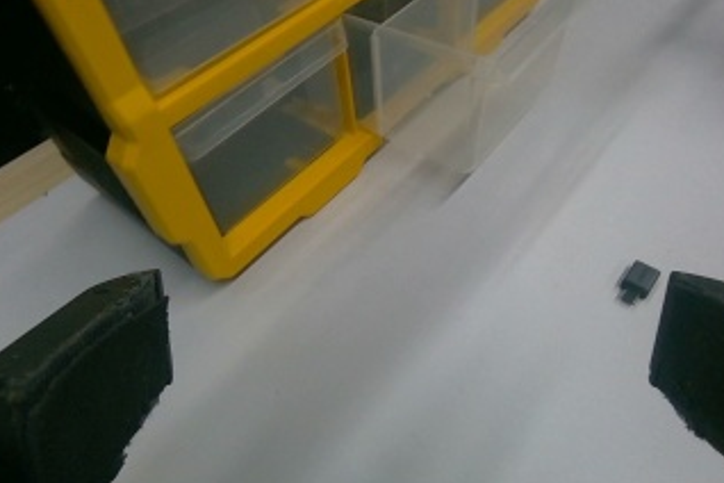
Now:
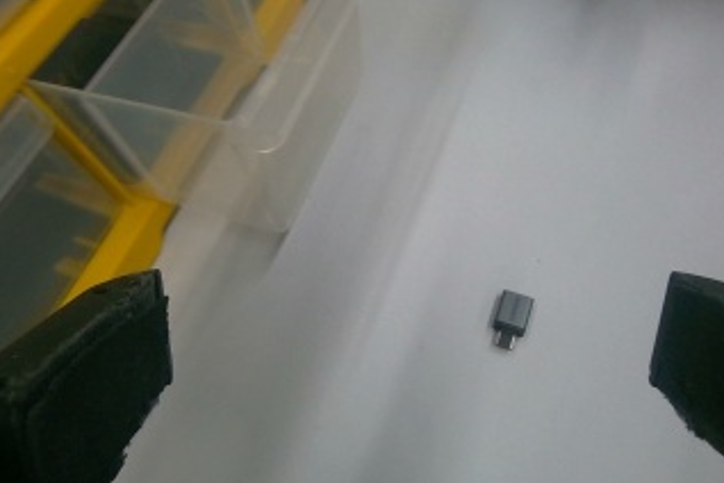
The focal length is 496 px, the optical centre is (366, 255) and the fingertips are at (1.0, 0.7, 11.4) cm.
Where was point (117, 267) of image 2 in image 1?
[323, 178]
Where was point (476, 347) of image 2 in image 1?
[603, 297]
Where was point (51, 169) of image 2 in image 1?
[301, 96]
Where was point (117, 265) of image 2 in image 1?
[324, 175]
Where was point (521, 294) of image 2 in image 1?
[650, 266]
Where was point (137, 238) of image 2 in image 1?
[347, 158]
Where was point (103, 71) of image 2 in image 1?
[400, 12]
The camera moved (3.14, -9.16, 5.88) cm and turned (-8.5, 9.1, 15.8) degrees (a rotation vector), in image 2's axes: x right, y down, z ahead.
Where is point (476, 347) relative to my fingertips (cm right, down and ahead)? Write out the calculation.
Same point in image 1: (603, 297)
Lens distortion: small
With the camera's turn undone = (603, 297) rotated by (8.5, -9.1, -15.8) degrees = (507, 171)
Disparity in y = 171 - 347 = -176 px
Pixels from centre = 171 - 255 = -84 px
Depth = (focal length · move down - pixels from centre · move ahead) / disparity = (496 · (-9.16) - (-84) · 5.88) / (-176) = (-4543.36 - (-493.92)) / (-176) = -4049.44 / (-176) = 23.0 cm
Right of the camera = (x - centre x) · depth / focal length = (476 - 366) · 23.0 / 496 = 5.1 cm
Down from the camera = (y - centre y) · depth / focal length = (347 - 255) · 23.0 / 496 = 4.3 cm
Offset = (right, down, depth) - fingertips = (5.1, 4.3, 23.0) - (1.0, 0.7, 11.4) = (4.1, 3.6, 11.6) cm
Would the fingertips close on that exact spot? no
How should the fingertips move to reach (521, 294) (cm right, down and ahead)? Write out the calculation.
Same point in image 1: (650, 266)
Lens distortion: small
With the camera's turn undone = (650, 266) rotated by (8.5, -9.1, -15.8) degrees = (541, 131)
Disparity in y = 131 - 294 = -163 px
Pixels from centre = 131 - 255 = -124 px
Depth = (focal length · move down - pixels from centre · move ahead) / disparity = (496 · (-9.16) - (-124) · 5.88) / (-163) = (-4543.36 - (-729.12)) / (-163) = -3814.24 / (-163) = 23.4 cm
Right of the camera = (x - centre x) · depth / focal length = (521 - 366) · 23.4 / 496 = 7.3 cm
Down from the camera = (y - centre y) · depth / focal length = (294 - 255) · 23.4 / 496 = 1.8 cm
Offset = (right, down, depth) - fingertips = (7.3, 1.8, 23.4) - (1.0, 0.7, 11.4) = (6.3, 1.1, 12.0) cm
Would the fingertips close on that exact spot? no
